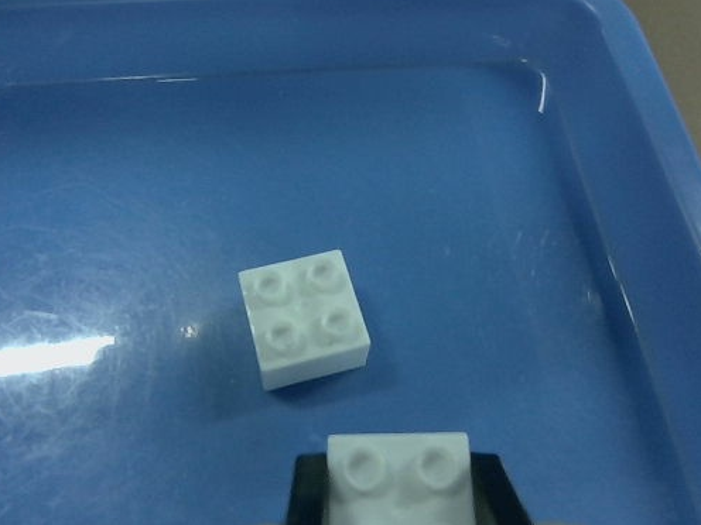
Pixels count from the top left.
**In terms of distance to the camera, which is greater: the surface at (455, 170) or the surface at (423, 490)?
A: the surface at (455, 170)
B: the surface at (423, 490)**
A

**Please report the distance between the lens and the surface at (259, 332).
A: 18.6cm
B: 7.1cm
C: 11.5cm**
A

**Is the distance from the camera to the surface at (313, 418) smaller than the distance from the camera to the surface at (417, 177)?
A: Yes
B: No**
A

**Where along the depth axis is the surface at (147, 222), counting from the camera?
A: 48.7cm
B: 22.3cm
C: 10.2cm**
B

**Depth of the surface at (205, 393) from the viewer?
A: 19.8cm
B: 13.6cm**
A

